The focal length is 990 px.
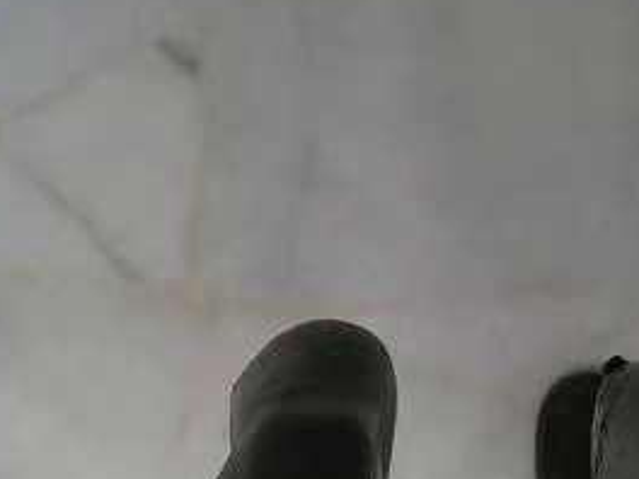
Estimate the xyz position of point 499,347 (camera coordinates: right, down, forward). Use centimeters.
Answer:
(12.3, 7.3, 66.0)

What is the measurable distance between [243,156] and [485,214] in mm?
169

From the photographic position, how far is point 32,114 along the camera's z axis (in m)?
0.702

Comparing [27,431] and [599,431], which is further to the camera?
[27,431]

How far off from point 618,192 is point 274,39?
0.254 metres

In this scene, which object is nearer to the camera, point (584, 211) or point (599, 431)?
point (599, 431)

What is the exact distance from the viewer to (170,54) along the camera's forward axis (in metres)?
0.688

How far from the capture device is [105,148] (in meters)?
0.695

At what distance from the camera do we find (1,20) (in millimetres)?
704

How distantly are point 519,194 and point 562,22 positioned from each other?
118 millimetres

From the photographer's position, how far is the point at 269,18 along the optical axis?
67.9 cm

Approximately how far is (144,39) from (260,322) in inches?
8.21

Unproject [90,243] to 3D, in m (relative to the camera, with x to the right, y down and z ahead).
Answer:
(-0.156, 0.003, 0.697)

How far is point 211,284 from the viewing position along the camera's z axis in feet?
2.252

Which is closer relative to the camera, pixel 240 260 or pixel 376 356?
pixel 376 356

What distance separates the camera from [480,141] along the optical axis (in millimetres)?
661

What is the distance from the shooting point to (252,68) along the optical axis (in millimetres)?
681

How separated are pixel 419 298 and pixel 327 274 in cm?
6.5

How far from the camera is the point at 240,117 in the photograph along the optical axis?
26.89 inches

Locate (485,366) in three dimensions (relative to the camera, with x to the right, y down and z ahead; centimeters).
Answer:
(11.3, 8.6, 66.0)

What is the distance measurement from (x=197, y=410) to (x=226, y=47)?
0.249 m
